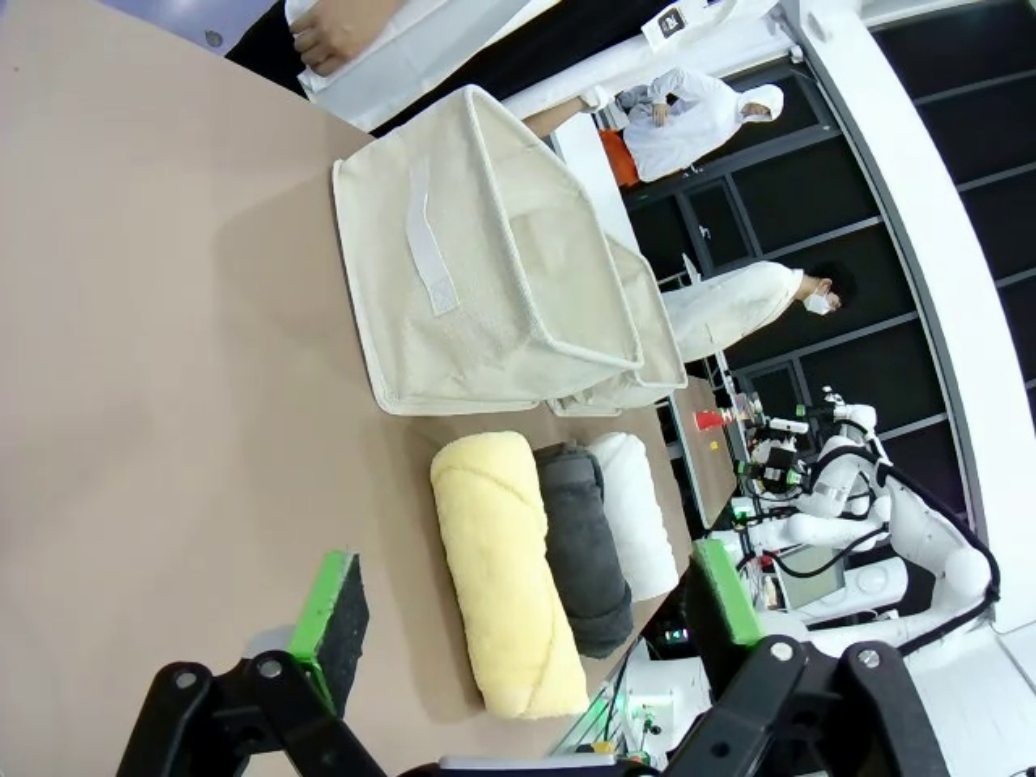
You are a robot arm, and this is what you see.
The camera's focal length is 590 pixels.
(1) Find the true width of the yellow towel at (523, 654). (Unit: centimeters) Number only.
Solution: 6.8
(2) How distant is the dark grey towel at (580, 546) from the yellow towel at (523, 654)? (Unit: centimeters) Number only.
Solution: 15.8
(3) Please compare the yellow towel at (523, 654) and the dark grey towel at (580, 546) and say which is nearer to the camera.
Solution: yellow towel
